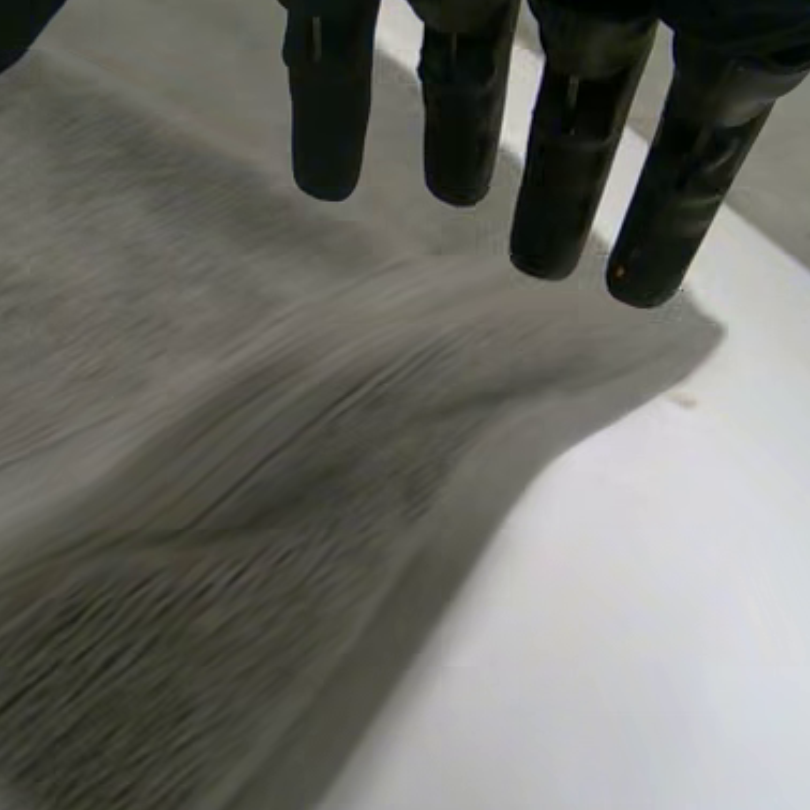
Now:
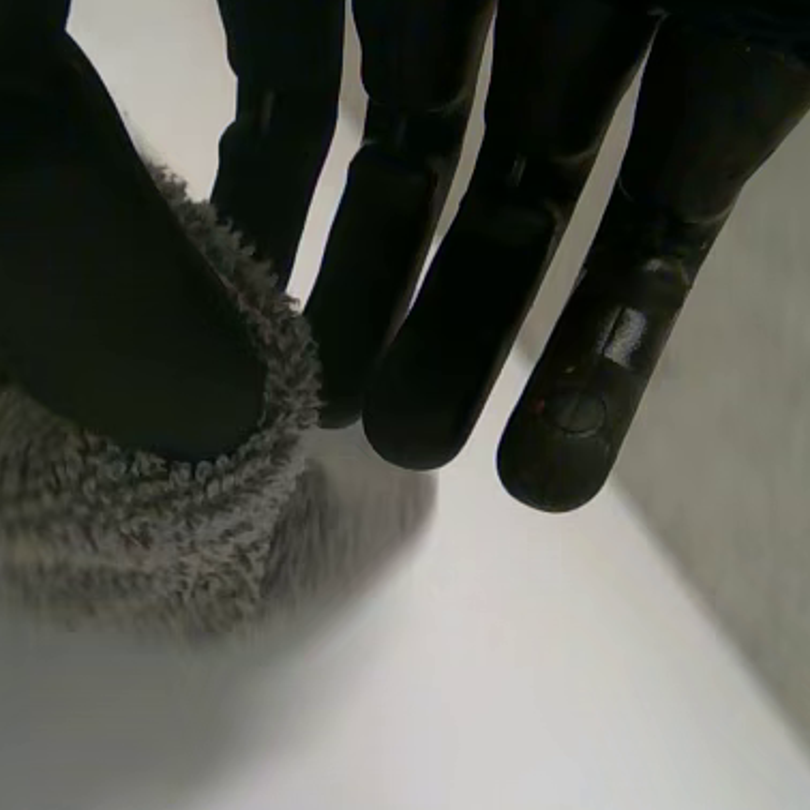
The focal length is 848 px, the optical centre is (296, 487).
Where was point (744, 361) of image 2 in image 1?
out of view
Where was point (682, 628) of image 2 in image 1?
[728, 238]
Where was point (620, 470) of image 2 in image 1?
[638, 108]
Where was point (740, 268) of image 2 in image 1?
out of view
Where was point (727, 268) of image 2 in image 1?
out of view
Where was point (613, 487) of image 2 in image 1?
[636, 127]
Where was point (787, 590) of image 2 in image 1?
out of view
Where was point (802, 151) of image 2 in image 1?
out of view
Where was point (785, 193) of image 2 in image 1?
out of view
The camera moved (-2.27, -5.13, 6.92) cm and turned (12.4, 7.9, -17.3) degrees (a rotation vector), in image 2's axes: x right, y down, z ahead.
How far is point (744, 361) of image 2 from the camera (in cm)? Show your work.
In image 1: out of view, so can't triangulate
Estimated depth ≈ 55.6 cm
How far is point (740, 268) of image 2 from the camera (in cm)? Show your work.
In image 1: out of view, so can't triangulate
Estimated depth ≈ 55.2 cm
